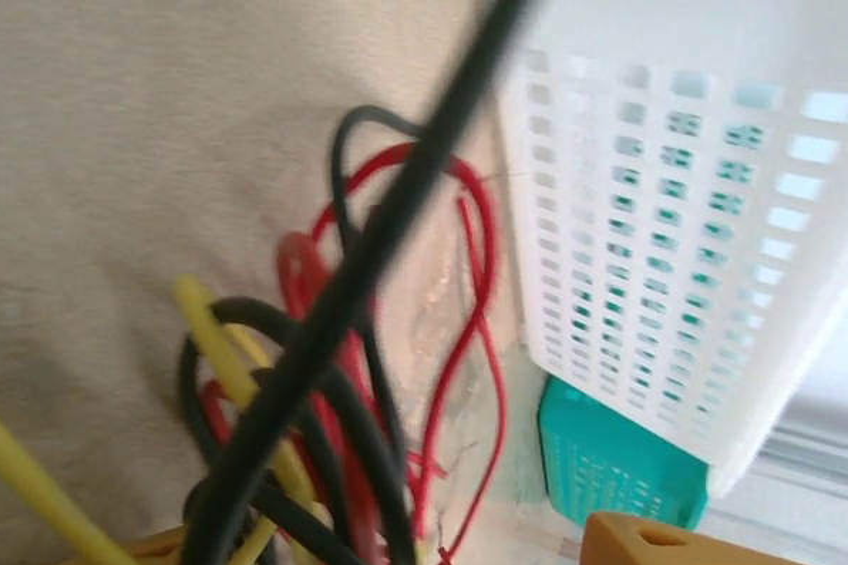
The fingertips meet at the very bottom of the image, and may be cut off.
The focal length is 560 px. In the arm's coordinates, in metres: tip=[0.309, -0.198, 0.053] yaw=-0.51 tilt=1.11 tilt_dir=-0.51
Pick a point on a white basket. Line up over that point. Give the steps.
White basket: pixel (683, 134)
Going straight down, the gripper lands at: (222, 469)
Gap right in the image ≈ 0.103 m
Gap up in the image ≈ 0.058 m
Image right, in the arm's axes = (cos(yaw), sin(yaw)) = (cos(-0.51), sin(-0.51)) = (0.873, -0.488)
Image up, in the arm's axes = (-sin(yaw), cos(yaw)) = (0.488, 0.873)
Move = gap right × image right + gap up × image up = 0.103 × (0.873, -0.488) + 0.058 × (0.488, 0.873) = (0.118, 0.000) m
Target = tip + move = (0.309, -0.198) + (0.118, 0.000) = (0.427, -0.198) m
Distance to move = √(0.118² + 0.000²) = 0.118 m
Lined up already (within 0.02 m)? 0.118 ≥ 0.02, so no
